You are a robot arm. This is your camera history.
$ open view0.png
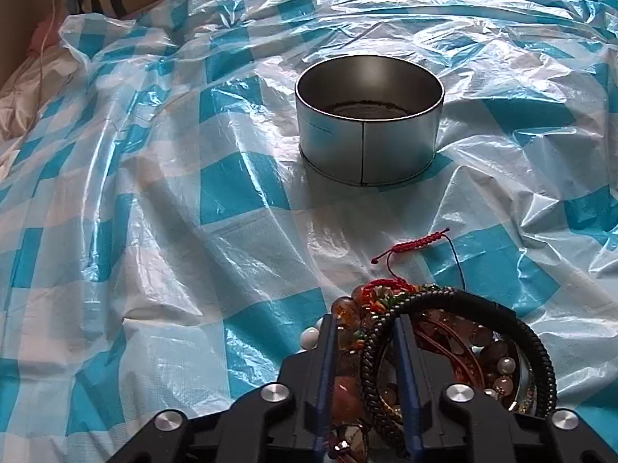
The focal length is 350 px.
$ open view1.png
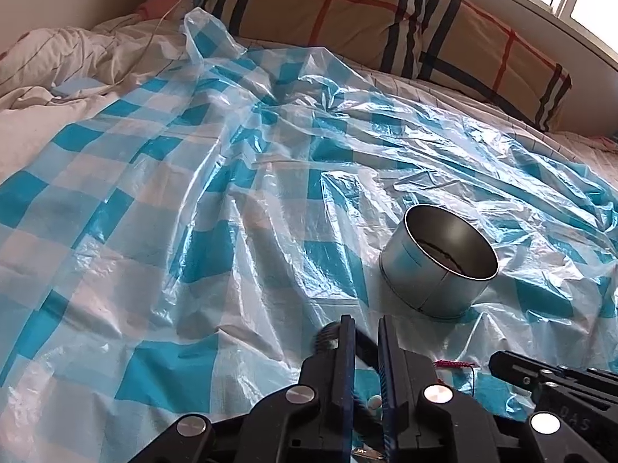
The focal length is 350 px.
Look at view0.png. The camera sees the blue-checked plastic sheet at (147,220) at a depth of 196 millimeters.
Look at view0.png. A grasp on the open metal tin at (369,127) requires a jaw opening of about 88 millimeters.
